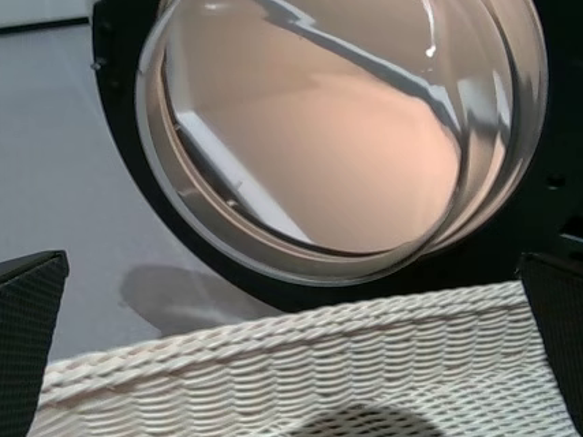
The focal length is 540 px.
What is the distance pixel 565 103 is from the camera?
1.132ft

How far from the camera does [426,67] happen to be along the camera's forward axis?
333mm

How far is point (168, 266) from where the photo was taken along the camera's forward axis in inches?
34.76

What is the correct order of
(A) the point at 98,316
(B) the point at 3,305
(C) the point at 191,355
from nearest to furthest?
(B) the point at 3,305, (C) the point at 191,355, (A) the point at 98,316

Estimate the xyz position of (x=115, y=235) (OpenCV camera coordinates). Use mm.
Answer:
(-309, 30, 920)

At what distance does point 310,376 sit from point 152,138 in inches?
8.51

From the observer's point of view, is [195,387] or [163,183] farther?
[163,183]

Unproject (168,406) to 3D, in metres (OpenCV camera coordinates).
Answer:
(-0.065, 0.100, 0.281)

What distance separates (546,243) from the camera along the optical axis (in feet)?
1.328

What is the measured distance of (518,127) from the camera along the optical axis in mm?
347

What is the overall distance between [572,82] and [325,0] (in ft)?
0.511

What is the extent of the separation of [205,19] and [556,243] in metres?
0.293

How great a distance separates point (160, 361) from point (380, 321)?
0.425ft

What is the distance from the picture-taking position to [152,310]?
81.0cm

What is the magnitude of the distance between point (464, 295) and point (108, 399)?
222 millimetres

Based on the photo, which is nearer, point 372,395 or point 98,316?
point 372,395

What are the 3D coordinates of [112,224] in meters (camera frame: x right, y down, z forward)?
(-0.320, 0.011, 0.937)

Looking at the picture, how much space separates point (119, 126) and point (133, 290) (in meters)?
0.410

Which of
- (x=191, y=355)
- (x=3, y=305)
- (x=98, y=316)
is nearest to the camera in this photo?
(x=3, y=305)

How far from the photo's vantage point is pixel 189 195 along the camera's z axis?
43.2 cm

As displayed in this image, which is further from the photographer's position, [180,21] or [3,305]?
[180,21]

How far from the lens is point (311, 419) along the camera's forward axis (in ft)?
1.042

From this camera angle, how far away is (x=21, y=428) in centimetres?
8.7
